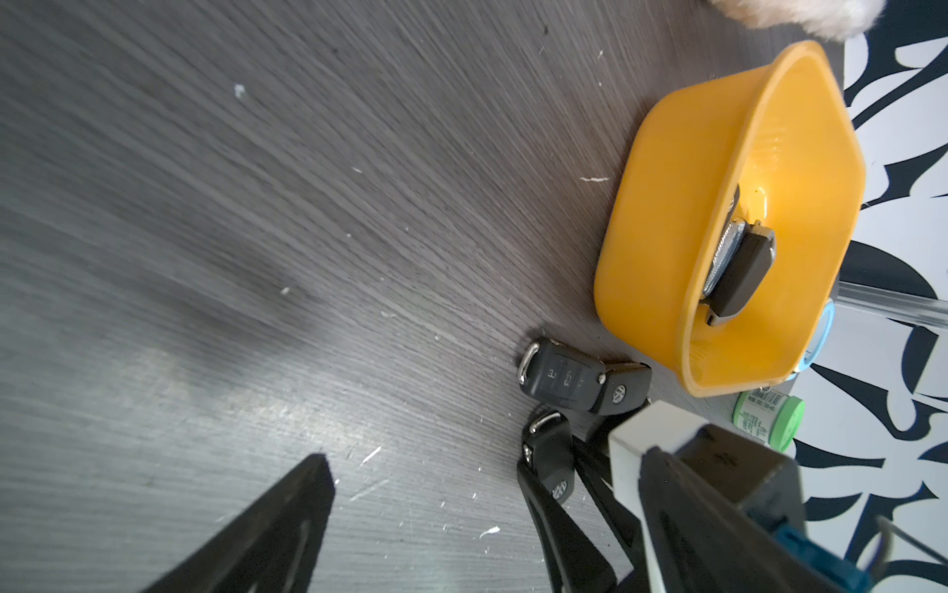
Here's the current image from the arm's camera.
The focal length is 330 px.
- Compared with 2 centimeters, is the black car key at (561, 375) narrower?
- no
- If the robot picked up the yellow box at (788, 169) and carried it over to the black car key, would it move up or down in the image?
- down
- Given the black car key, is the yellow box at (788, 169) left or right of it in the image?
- right
